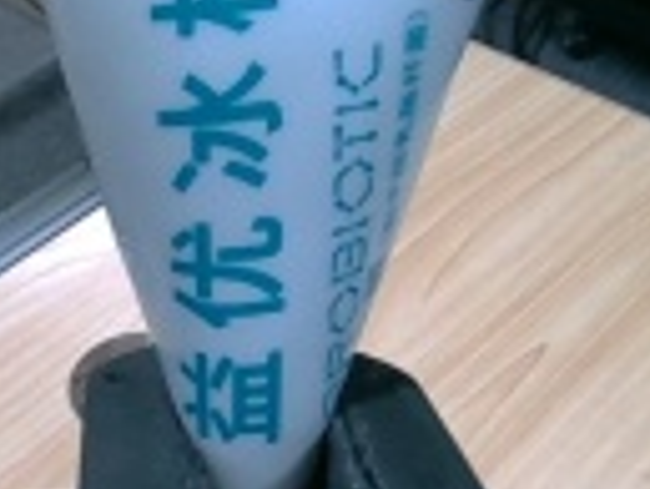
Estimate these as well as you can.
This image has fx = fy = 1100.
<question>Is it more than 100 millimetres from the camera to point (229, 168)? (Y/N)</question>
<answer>N</answer>
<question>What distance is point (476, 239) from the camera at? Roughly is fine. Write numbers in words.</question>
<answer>four hundred fifty-five millimetres</answer>
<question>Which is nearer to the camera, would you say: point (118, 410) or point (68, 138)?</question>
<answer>point (118, 410)</answer>
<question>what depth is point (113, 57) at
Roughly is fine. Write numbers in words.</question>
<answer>seventy millimetres</answer>
